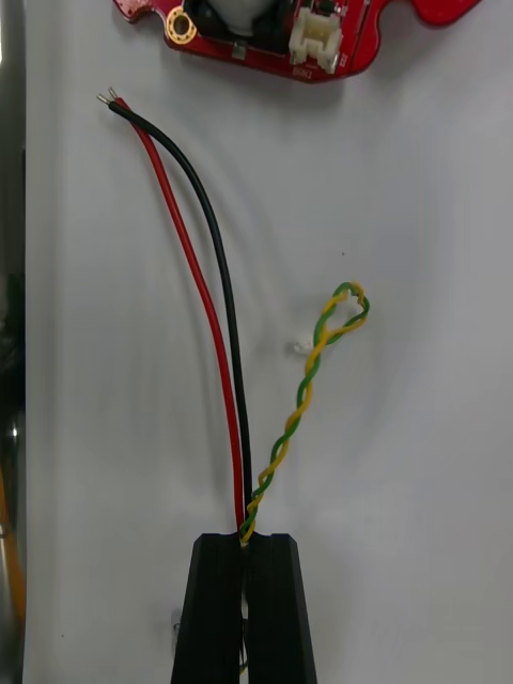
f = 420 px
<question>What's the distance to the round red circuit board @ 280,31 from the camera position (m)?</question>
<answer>0.071 metres</answer>
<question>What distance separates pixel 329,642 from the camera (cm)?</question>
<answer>13.3 centimetres</answer>
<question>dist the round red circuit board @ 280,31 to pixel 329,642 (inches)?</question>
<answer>6.4 inches</answer>
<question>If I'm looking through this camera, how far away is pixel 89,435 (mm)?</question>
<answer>110 millimetres</answer>
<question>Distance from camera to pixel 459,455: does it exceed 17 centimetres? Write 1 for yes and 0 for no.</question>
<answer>0</answer>
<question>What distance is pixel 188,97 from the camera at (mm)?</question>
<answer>87 millimetres</answer>
